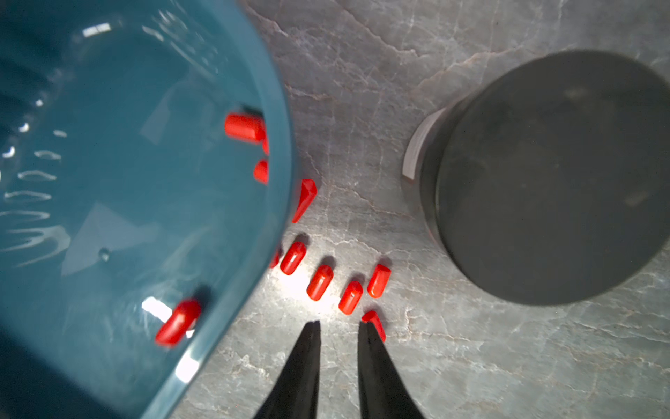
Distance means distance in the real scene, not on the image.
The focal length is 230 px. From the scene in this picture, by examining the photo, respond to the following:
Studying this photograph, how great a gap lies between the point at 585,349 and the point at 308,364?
0.17 meters

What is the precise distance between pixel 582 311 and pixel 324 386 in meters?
0.16

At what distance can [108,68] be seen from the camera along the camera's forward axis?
0.13m

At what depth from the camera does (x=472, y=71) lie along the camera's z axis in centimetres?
11.4

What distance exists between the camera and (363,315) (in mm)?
144

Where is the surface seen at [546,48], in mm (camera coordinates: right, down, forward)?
(98, -67, 109)

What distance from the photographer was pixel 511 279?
71 mm

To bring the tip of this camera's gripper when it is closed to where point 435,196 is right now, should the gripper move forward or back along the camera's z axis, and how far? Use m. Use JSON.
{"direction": "back", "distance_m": 0.026}

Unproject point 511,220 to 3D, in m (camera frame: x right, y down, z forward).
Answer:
(0.051, 0.005, 0.068)

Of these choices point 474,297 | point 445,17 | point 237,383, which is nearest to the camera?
point 445,17

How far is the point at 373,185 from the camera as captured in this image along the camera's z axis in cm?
12.8

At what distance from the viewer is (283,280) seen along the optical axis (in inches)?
5.65

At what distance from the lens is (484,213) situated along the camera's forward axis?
0.07 m

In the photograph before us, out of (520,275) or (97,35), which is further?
(97,35)

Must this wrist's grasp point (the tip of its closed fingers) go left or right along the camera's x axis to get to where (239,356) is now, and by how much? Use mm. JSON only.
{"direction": "left", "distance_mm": 66}

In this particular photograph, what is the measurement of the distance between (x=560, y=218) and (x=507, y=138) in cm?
2.7

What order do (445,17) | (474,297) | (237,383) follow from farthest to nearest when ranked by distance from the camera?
1. (237,383)
2. (474,297)
3. (445,17)

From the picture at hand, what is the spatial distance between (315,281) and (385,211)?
2.13 inches

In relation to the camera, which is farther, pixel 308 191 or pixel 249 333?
pixel 249 333

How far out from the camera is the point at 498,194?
67 mm

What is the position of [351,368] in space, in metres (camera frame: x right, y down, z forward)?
(0.010, 0.100, 0.152)

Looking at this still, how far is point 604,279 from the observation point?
6.9 centimetres

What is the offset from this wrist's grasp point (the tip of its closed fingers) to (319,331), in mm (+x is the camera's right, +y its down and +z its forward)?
(-11, 25, 54)

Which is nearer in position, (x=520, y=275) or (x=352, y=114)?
(x=520, y=275)

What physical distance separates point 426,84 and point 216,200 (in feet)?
0.41

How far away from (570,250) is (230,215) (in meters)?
0.14

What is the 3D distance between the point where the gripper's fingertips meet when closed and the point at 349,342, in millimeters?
62
